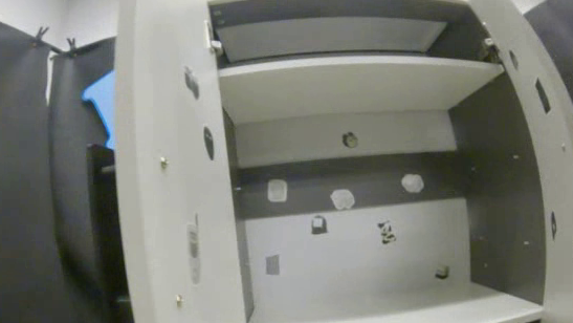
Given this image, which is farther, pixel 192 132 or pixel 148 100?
pixel 192 132

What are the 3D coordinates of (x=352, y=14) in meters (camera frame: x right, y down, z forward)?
(0.134, -0.327, 0.581)

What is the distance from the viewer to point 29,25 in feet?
3.247

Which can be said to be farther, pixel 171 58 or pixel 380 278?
pixel 380 278

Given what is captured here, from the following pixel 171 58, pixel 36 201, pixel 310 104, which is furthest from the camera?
pixel 36 201

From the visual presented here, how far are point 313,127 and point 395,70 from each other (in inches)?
9.66

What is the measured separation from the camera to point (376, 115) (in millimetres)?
708

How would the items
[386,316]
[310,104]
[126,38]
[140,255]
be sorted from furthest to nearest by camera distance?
[310,104] → [386,316] → [126,38] → [140,255]

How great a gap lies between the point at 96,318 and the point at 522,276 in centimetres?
114.1

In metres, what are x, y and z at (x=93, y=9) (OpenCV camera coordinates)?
(-0.804, -0.857, 1.212)

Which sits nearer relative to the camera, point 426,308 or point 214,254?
point 214,254

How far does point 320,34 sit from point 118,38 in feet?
1.787

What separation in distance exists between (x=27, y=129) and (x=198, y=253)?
941 millimetres

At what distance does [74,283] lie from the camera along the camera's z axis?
834mm

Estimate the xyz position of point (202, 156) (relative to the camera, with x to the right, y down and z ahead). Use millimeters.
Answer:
(-76, -6, 300)

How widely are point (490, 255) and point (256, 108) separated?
562mm

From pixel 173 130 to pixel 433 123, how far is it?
635 mm

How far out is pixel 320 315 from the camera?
1.725 feet

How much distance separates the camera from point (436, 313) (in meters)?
0.449

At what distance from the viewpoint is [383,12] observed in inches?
22.50

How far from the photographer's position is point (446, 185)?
2.231 ft

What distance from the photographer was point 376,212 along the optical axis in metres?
0.668

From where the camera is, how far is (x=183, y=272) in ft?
0.647
